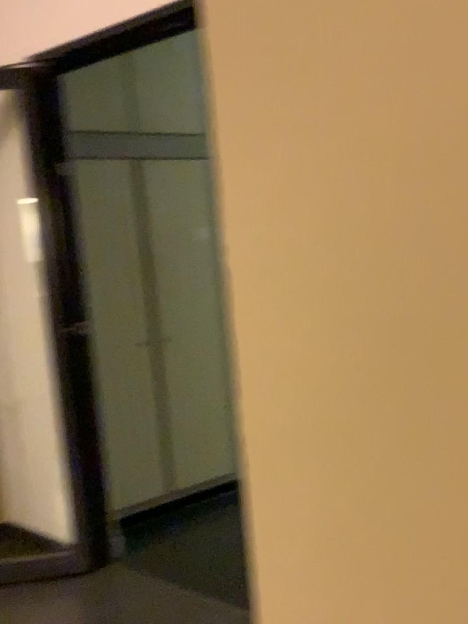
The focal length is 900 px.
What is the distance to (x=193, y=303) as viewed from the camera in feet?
15.2

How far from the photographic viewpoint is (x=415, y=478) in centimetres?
85

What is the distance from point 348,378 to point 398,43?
32 centimetres

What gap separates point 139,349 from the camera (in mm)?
4354

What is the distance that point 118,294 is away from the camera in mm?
4469

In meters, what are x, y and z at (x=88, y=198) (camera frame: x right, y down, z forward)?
(-0.71, -0.56, 4.51)

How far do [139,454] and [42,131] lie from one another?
155cm

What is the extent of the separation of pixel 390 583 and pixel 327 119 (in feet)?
1.53

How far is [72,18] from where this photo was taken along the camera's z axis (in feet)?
11.6

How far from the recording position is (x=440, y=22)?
2.47ft

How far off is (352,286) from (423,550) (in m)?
0.27

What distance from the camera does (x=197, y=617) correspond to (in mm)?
3399

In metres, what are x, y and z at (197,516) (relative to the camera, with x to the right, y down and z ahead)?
(-0.18, 1.03, 4.51)

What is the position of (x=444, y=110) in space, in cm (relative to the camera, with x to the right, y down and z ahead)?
(18, -17, 76)

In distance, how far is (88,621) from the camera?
3458 millimetres

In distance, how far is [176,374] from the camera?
178 inches
